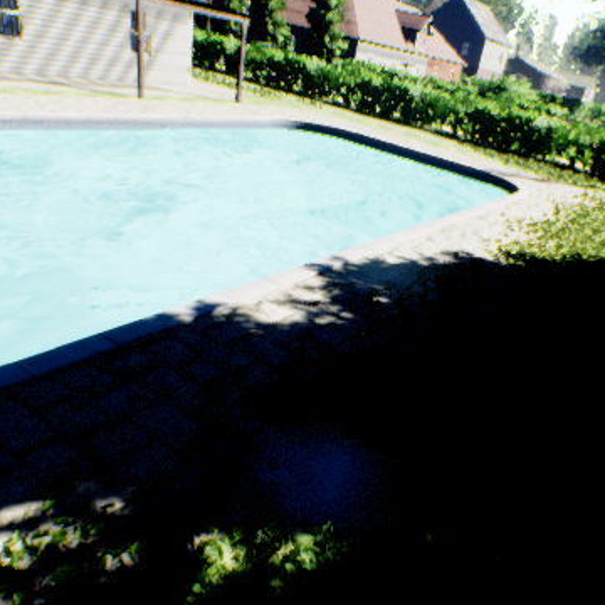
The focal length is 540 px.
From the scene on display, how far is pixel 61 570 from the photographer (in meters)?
3.11

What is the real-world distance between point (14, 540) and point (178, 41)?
80.2 feet

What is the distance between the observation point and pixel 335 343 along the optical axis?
6.19 m

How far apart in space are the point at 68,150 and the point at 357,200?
1106 cm

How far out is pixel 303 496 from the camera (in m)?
3.87

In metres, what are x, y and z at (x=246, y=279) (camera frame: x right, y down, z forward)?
(-1.32, -0.51, 13.66)

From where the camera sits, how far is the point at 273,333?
244 inches

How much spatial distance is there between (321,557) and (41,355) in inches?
127

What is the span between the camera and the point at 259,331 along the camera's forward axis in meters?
6.19

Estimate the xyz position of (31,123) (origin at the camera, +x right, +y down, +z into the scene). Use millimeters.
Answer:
(-6552, -4301, 14553)

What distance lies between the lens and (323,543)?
351cm

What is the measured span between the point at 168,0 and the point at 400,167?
386 inches

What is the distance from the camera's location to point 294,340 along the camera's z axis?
20.1 ft

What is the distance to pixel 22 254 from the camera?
12623mm

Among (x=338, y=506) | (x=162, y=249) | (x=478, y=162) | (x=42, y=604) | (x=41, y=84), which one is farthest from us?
(x=478, y=162)

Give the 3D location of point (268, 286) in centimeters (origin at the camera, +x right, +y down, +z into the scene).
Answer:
(-42, -19, 726)

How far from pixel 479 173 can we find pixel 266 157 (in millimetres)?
8173

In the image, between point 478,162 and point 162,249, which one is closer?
point 162,249

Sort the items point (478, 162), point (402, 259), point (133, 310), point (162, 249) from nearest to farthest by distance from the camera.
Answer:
1. point (402, 259)
2. point (133, 310)
3. point (162, 249)
4. point (478, 162)

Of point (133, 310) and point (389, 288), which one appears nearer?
point (389, 288)

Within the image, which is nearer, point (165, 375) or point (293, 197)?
point (165, 375)

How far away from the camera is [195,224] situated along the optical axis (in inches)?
675

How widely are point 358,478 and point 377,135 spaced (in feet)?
66.9
